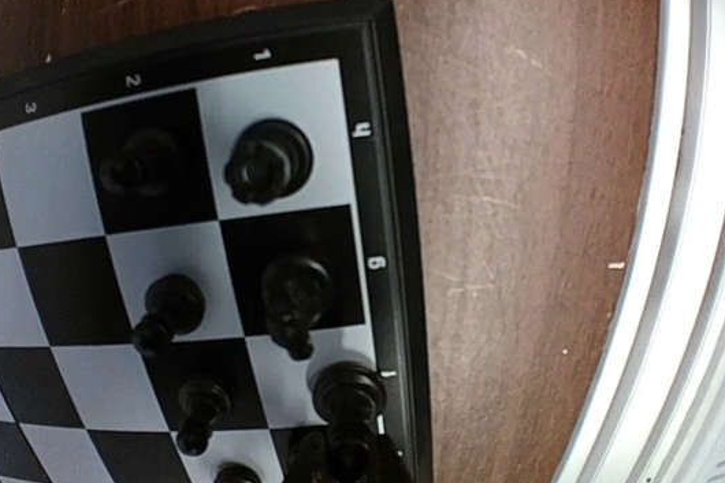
- how far should the hand go to the side and up or down to be in front of the board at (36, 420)
Use centimeters.
- Relative to where the gripper currently aims, the board lies 10.7cm to the left and 2.9cm down.
- How far to go forward till I'm level with the board? Use centimeters.
- Along where the gripper points, the separation between its tips and the board is 1.9cm.
